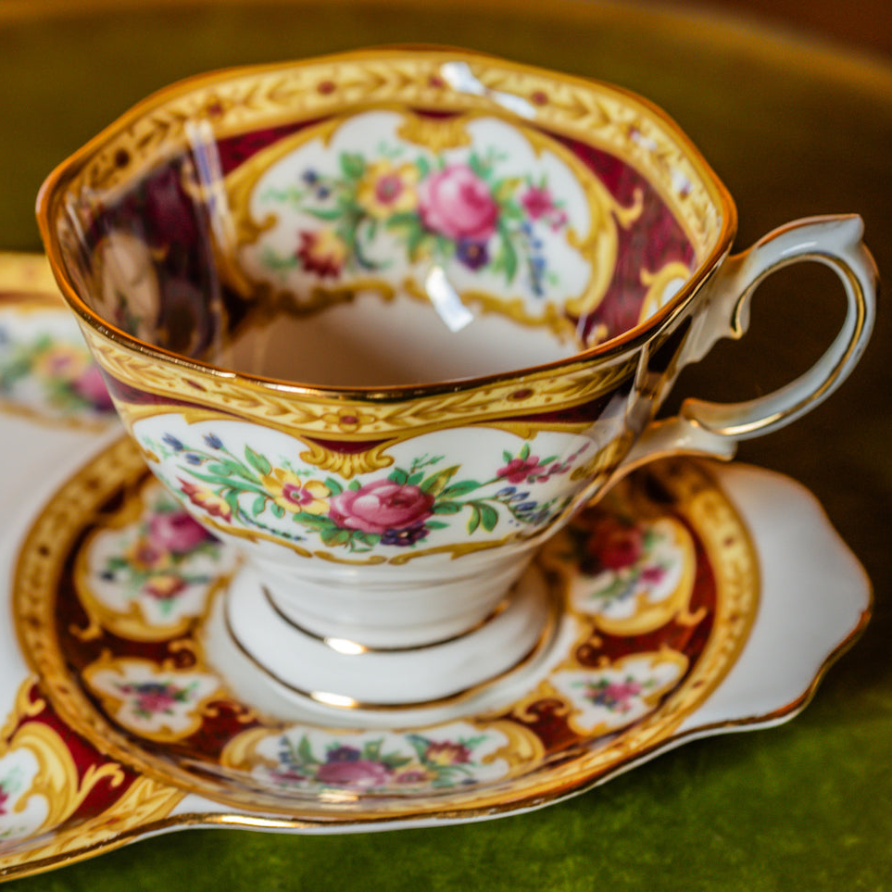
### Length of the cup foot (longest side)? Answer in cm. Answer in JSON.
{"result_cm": 4.6}

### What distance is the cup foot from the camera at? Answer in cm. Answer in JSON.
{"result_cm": 24.5}

